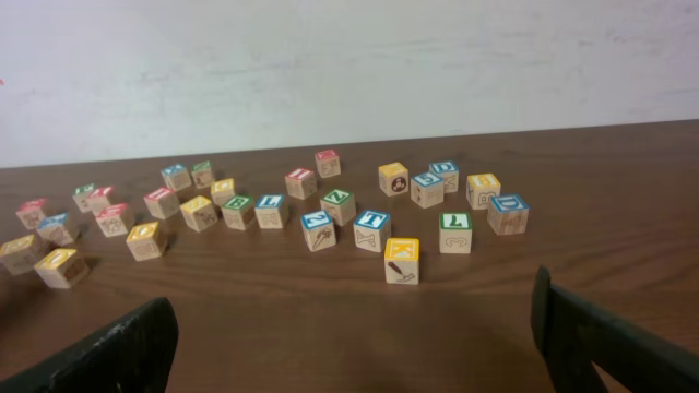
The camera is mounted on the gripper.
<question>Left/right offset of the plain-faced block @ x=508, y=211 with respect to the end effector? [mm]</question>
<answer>Right 161 mm.</answer>
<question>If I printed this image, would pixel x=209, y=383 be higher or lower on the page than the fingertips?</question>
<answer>Lower.</answer>
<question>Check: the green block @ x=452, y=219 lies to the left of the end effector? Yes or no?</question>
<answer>No.</answer>
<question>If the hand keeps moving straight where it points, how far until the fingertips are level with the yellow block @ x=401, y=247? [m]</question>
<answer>Approx. 0.203 m.</answer>
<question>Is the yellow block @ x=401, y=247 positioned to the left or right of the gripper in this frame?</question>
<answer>Right.</answer>
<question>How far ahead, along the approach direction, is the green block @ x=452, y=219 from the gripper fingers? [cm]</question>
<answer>Approx. 23.7 cm.</answer>
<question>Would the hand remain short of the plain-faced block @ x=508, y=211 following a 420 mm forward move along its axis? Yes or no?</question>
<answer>No.</answer>
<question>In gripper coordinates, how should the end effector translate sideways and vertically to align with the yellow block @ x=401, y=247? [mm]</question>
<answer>Right 49 mm, down 107 mm.</answer>
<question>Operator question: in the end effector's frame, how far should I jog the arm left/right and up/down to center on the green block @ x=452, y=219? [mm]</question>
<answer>Right 104 mm, down 97 mm.</answer>
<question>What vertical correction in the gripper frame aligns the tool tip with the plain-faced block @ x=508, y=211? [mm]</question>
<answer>Down 90 mm.</answer>
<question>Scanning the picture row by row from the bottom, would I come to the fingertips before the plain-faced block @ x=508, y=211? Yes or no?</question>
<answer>Yes.</answer>
